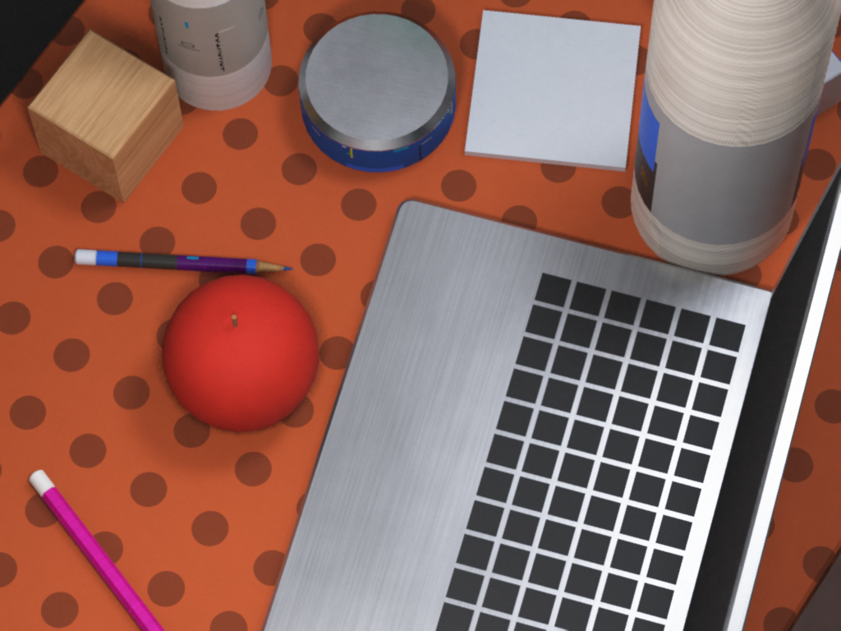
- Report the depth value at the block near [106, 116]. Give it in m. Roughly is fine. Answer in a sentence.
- The z-distance from the camera to the block near [106, 116] is 1.6m.
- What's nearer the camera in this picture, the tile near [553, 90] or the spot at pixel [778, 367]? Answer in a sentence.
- Looking at the tile near [553, 90] and the spot at pixel [778, 367], the camera sits closer to the spot at pixel [778, 367].
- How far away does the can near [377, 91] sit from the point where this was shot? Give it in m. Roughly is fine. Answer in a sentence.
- Looking through the camera, the can near [377, 91] is about 1.6m away.
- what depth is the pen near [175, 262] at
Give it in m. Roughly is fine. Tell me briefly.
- The pen near [175, 262] sits 1.6m from the camera.
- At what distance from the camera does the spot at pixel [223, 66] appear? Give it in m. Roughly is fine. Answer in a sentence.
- The range from the camera to the spot at pixel [223, 66] is 1.6m.
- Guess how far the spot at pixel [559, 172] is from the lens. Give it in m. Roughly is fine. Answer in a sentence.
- The distance from the camera to the spot at pixel [559, 172] is 1.6m.
